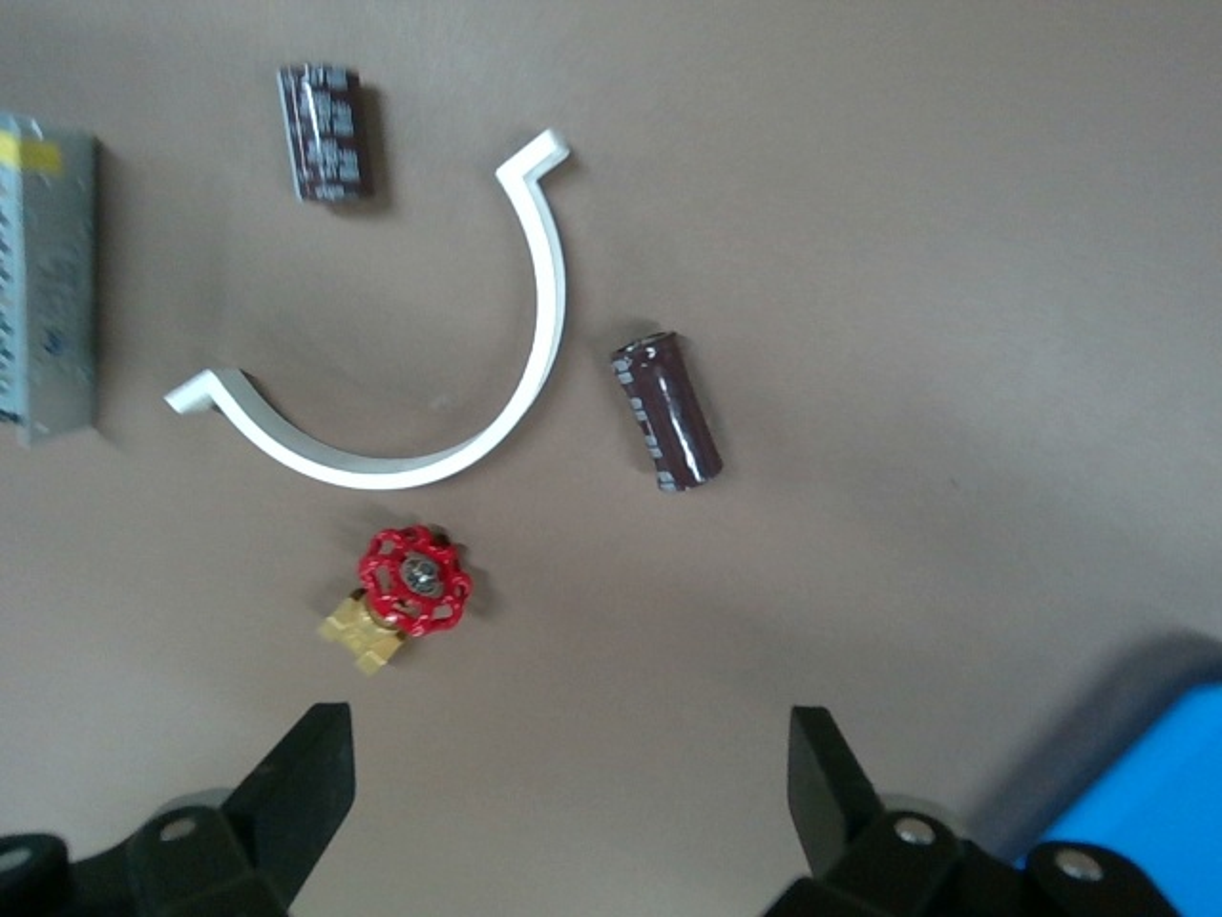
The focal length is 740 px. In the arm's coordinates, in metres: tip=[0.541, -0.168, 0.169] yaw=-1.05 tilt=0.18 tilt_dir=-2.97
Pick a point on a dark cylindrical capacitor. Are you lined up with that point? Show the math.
Dark cylindrical capacitor: at (652, 371)
Where the gripper would land: (618, 502)
Error right in the image: about 0.017 m
Error up in the image: about 0.063 m
Image right, in the arm's axes = (cos(yaw), sin(yaw)) = (cos(-1.05), sin(-1.05)) = (0.498, -0.867)
Image up, in the arm's axes = (-sin(yaw), cos(yaw)) = (0.867, 0.498)
Move = error right * image right + error up * image up = 0.017 * (0.498, -0.867) + 0.063 * (0.867, 0.498) = (0.063, 0.017) m
New position = tip + move = (0.541, -0.168) + (0.063, 0.017) = (0.604, -0.151) m
Distance to move = sqrt(0.063^2 + 0.017^2) = 0.065 m
Lined up (within 0.02 m)? 0.065 >= 0.02, so no
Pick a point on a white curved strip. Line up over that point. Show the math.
White curved strip: at (226, 390)
Where the gripper would land: (618, 502)
Error right in the image: about -0.163 m
Error up in the image: about 0.058 m
Image right, in the arm's axes = (cos(yaw), sin(yaw)) = (cos(-1.05), sin(-1.05)) = (0.498, -0.867)
Image up, in the arm's axes = (-sin(yaw), cos(yaw)) = (0.867, 0.498)
Move = error right * image right + error up * image up = -0.163 * (0.498, -0.867) + 0.058 * (0.867, 0.498) = (-0.031, 0.170) m
New position = tip + move = (0.541, -0.168) + (-0.031, 0.170) = (0.510, 0.002) m
Distance to move = sqrt((-0.031)^2 + 0.170^2) = 0.173 m
Lined up before moving (within 0.02 m)? 0.173 >= 0.02, so no
